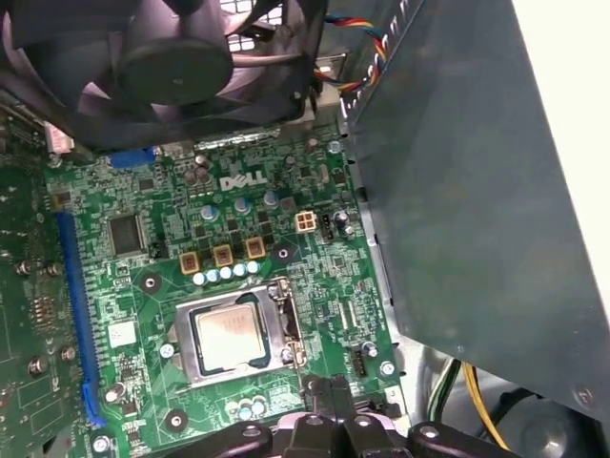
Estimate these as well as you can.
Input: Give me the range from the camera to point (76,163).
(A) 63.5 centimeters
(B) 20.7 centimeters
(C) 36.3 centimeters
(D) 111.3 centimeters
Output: (B)
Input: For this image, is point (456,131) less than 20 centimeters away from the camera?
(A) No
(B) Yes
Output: (B)
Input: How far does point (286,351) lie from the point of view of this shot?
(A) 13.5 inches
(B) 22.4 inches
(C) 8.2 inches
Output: (C)
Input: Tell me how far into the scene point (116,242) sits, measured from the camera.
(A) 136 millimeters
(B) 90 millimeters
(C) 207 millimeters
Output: (C)
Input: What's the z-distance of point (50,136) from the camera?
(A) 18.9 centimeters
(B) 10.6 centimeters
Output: (A)
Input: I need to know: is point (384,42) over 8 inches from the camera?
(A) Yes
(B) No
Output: (B)
